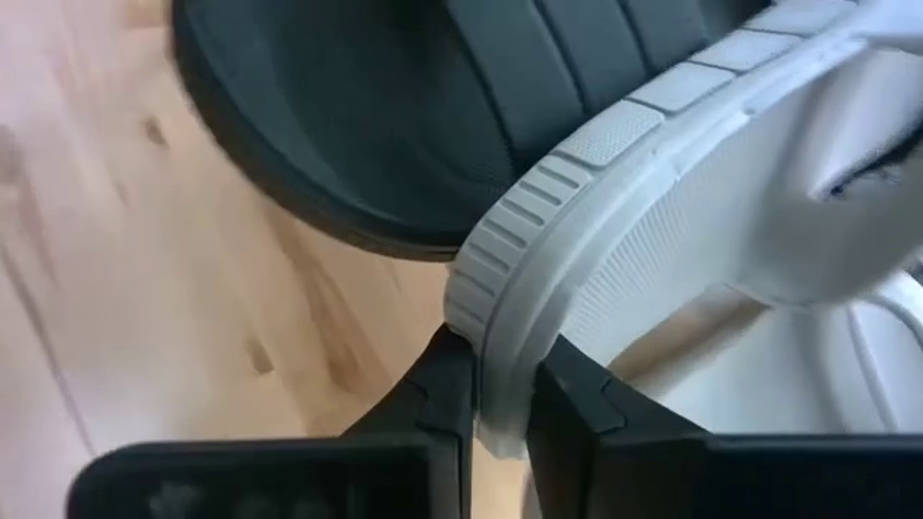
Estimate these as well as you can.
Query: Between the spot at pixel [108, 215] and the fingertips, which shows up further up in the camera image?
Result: The spot at pixel [108, 215]
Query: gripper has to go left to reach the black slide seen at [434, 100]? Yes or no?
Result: Yes
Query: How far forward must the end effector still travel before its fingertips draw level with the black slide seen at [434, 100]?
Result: ~40 mm
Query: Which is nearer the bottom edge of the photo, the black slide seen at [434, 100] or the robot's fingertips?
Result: The robot's fingertips
